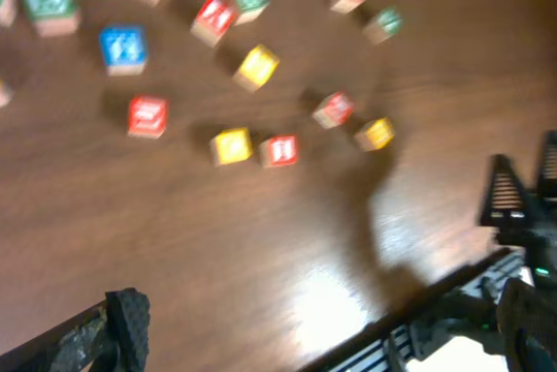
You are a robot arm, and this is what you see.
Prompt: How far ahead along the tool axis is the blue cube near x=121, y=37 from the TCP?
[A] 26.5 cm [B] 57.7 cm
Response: A

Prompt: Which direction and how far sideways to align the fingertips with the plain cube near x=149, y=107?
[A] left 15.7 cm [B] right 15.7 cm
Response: A

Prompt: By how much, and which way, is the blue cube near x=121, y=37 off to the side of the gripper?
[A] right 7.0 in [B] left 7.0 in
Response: B

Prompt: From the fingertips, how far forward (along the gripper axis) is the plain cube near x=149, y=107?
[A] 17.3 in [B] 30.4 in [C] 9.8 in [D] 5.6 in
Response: C

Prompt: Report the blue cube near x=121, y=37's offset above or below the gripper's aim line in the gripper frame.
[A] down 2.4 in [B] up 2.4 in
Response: B

